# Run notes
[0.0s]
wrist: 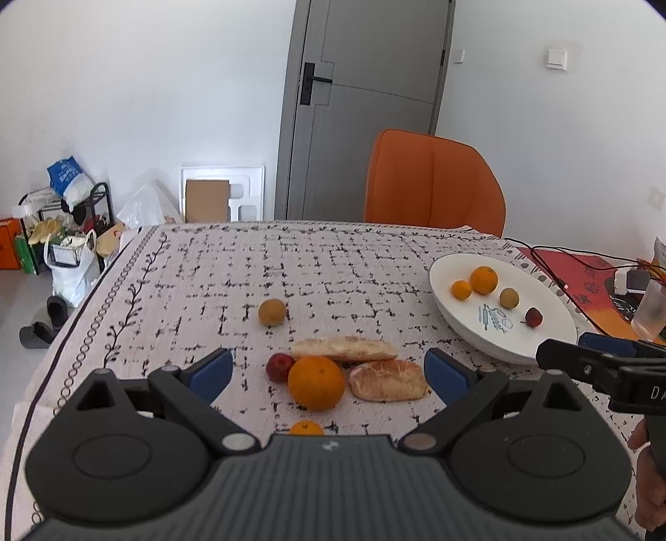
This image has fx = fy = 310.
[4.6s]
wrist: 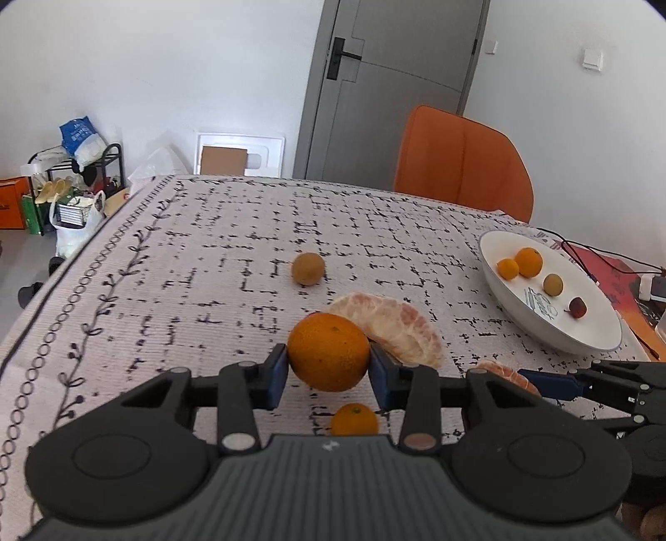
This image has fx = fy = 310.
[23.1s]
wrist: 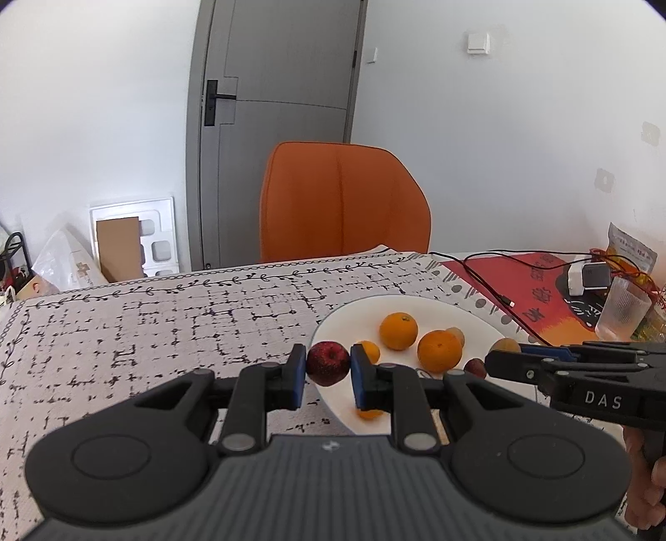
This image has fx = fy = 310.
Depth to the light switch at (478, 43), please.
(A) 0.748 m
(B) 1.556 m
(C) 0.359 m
A
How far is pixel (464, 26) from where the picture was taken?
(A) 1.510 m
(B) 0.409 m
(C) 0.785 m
C
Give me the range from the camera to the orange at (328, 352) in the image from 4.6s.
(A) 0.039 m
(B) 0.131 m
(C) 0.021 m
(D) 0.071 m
B
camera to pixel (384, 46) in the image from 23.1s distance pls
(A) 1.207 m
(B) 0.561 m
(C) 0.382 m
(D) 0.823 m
A
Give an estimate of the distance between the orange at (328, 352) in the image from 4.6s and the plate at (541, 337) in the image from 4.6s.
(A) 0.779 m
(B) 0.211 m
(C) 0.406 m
B
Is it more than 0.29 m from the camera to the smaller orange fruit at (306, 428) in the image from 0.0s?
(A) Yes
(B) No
B
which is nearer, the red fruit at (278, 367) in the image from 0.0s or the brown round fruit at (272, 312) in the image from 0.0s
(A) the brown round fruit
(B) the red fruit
B
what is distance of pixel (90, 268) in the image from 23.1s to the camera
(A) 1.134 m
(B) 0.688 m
A
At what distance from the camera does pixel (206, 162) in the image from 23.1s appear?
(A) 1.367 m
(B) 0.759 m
A
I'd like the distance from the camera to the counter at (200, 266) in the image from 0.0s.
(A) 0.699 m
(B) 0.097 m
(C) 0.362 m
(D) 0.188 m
C
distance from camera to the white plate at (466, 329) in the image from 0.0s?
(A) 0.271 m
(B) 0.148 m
A
